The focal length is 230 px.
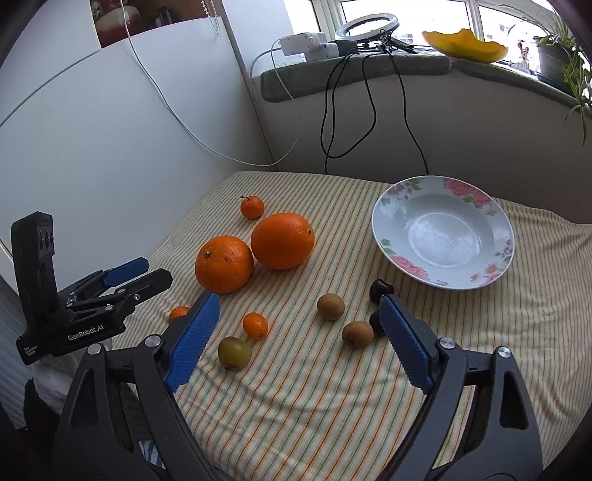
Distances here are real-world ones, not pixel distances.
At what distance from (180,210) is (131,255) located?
0.451 feet

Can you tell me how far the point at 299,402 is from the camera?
15.5 cm

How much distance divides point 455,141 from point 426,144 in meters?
0.065

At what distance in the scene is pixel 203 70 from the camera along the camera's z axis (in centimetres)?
36.9

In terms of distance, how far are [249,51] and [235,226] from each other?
46.7 centimetres

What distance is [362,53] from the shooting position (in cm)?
35.1

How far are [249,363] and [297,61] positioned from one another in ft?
1.980

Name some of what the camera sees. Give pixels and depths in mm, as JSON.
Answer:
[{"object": "bare plate", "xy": [384, 236], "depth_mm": 234}]

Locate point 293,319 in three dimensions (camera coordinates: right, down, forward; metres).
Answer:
(-0.004, 0.087, 0.221)

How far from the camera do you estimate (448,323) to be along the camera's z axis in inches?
6.67

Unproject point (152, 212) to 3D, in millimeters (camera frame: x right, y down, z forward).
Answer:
(-273, -41, 364)

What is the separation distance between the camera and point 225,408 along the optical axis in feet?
0.534

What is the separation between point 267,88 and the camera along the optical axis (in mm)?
458

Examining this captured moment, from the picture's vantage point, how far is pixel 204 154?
439 mm

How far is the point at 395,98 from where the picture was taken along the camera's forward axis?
0.349 m

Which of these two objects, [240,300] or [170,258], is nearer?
[240,300]

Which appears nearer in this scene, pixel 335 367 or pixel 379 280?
pixel 335 367

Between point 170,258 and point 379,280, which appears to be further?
point 170,258
